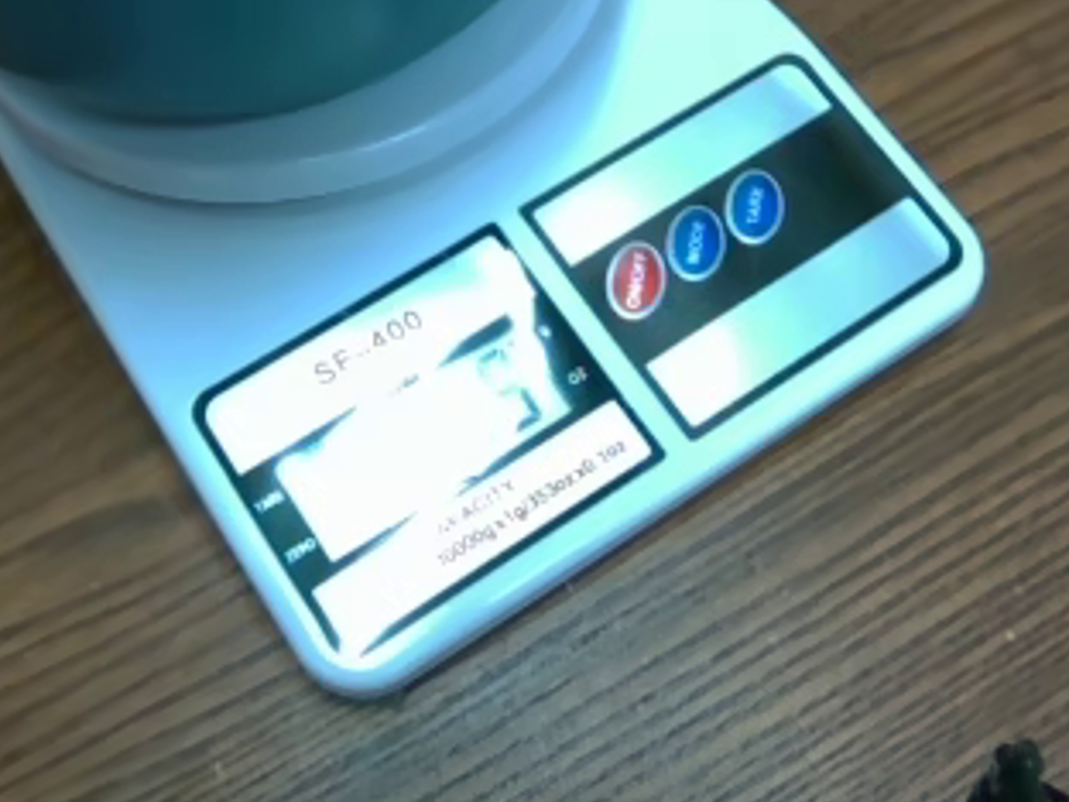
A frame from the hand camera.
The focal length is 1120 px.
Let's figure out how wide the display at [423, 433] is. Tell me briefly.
My estimate is 6.7 centimeters.
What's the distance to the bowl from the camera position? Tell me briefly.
Somewhere near 15.9 centimeters.
